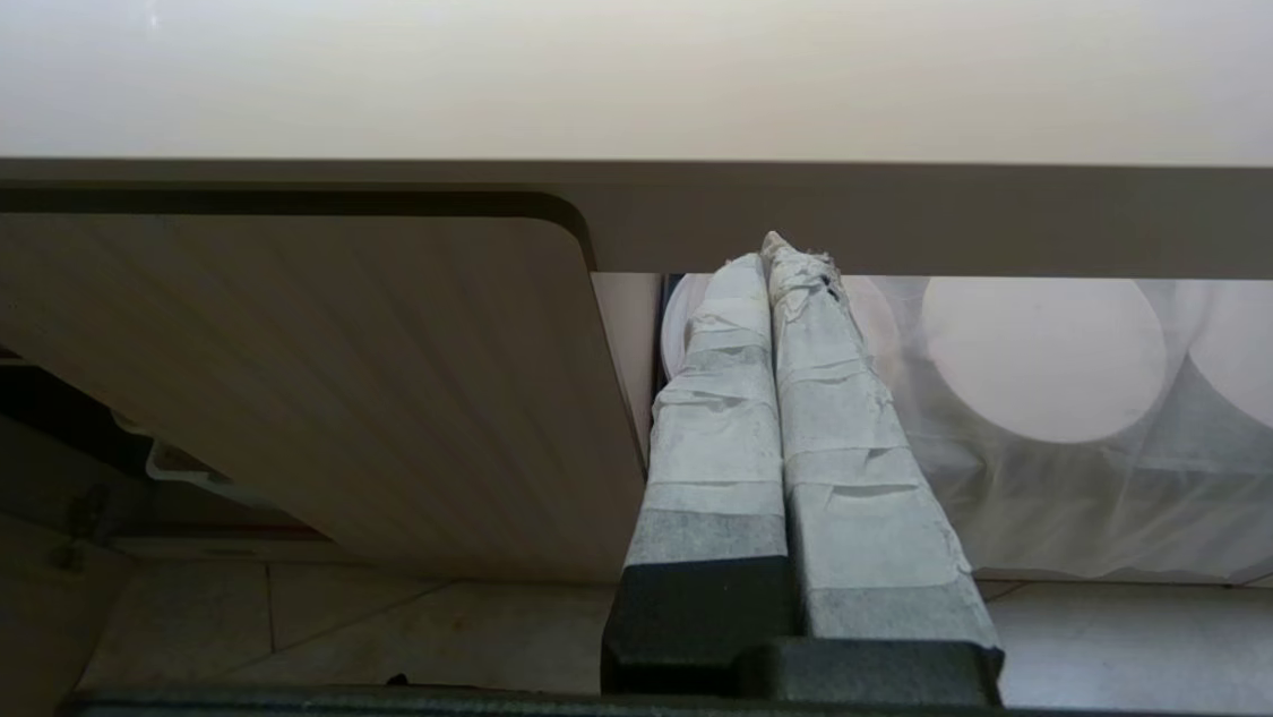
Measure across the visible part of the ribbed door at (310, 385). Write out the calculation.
Actual span ~ 39.2 cm
Opposite edges: (58, 377), (621, 397)
Span in the image = sqrt((621 - 58)**2 + (397 - 377)**2) = 563 px
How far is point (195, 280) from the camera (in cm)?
38.7
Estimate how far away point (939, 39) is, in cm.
34.8
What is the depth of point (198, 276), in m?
0.38
